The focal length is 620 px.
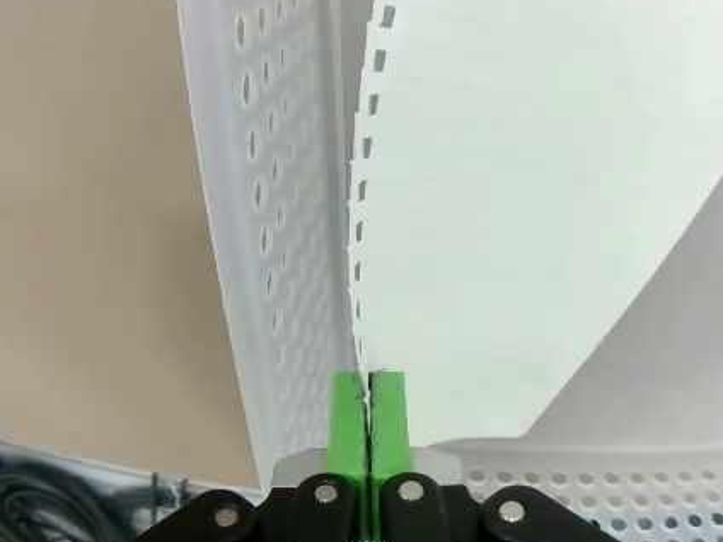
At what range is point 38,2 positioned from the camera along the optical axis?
0.559 ft

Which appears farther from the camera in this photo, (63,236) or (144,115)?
(63,236)

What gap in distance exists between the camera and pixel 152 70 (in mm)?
181

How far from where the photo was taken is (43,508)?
61.7 centimetres

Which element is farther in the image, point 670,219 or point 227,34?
point 670,219

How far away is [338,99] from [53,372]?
0.196m

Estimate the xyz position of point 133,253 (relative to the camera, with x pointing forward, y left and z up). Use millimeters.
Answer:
(223, 86, 6)

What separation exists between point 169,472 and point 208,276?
13.9 centimetres

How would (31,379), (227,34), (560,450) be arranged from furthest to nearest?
(31,379), (560,450), (227,34)

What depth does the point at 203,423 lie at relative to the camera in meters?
0.274

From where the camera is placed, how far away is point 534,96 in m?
0.161

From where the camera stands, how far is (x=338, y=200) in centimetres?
20.1

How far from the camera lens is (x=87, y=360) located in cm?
26.2

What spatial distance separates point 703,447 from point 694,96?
0.172 metres

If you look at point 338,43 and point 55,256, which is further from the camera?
point 55,256

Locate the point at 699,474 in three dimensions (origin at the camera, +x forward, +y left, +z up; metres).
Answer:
(0.242, -0.152, -0.095)

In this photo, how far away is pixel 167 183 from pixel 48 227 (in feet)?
0.200

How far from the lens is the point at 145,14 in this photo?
170 mm

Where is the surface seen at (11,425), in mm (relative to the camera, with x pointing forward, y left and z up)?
(307, 199, -90)

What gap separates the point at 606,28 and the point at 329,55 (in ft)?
0.258

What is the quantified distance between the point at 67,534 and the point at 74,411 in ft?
1.562

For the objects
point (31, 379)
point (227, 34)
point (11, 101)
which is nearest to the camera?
point (227, 34)

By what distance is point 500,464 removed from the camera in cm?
25.4
